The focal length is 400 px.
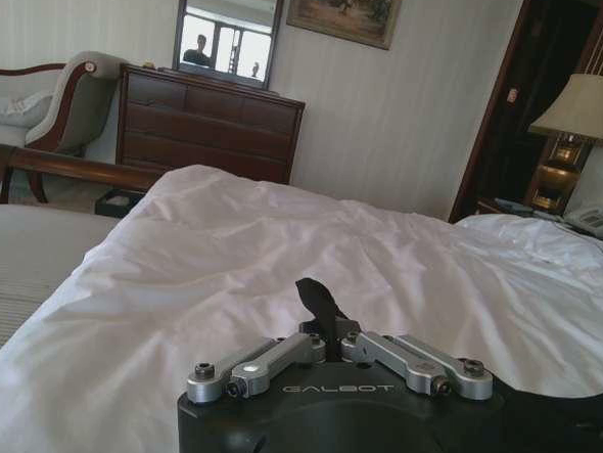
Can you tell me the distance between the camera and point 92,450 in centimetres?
28.0

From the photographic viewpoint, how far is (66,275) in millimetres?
868

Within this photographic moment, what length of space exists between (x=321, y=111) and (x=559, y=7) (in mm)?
1892

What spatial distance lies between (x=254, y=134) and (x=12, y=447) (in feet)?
8.441

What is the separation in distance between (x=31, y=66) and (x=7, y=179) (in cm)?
214.1

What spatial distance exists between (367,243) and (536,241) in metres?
0.723

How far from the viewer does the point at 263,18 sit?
2.905 metres

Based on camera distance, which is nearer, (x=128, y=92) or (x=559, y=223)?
(x=559, y=223)

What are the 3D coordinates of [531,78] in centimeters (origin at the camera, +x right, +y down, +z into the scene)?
(179.0, -115.1, 312.6)

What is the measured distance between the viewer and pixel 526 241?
1333 mm

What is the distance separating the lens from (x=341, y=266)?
30.22 inches

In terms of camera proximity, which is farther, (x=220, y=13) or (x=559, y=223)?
(x=220, y=13)

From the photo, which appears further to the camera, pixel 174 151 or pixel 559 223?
pixel 174 151

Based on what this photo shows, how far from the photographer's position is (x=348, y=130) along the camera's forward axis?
10.780 ft

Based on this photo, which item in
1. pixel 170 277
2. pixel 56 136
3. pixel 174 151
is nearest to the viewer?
pixel 170 277

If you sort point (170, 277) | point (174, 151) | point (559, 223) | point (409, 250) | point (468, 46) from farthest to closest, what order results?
point (468, 46) > point (174, 151) > point (559, 223) > point (409, 250) > point (170, 277)

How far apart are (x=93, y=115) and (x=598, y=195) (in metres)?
3.079

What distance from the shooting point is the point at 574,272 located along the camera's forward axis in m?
1.132

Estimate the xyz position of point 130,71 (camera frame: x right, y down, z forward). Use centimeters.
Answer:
(-105.0, -95.3, 249.2)

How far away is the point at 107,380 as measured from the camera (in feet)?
1.137

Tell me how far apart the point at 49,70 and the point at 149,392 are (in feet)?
10.156

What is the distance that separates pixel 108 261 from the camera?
1.846 ft

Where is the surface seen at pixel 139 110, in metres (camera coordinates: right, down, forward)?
(-1.028, -0.733, 2.578)
